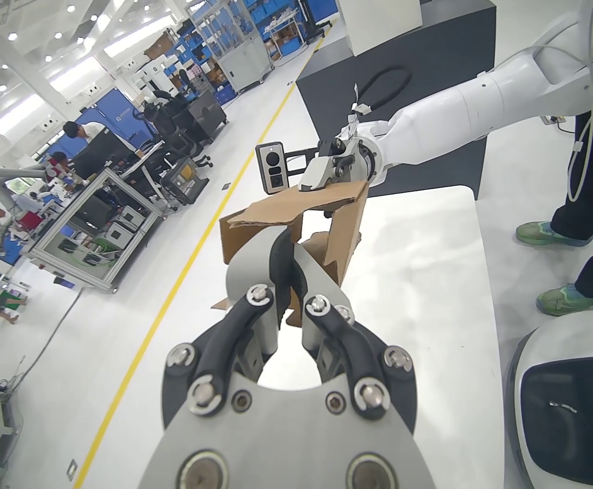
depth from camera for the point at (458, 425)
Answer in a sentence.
Relative to the camera, the point at (458, 425) sits at a depth of 318 mm.
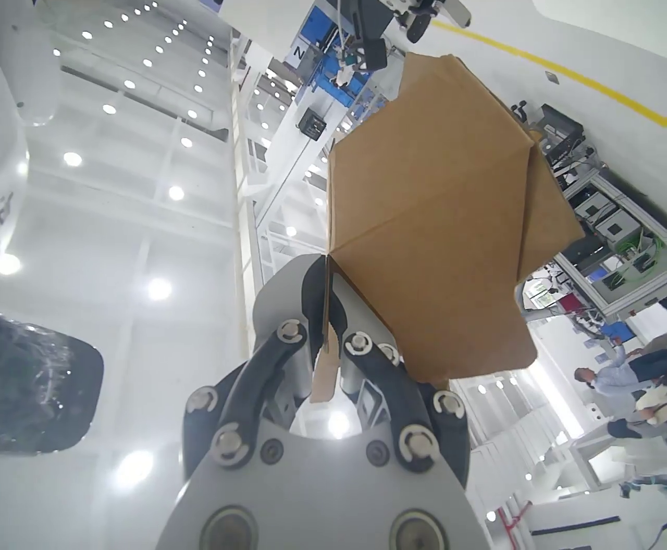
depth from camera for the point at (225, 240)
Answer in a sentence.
Relative to the camera, the point at (225, 240) sits at a depth of 8635 mm.
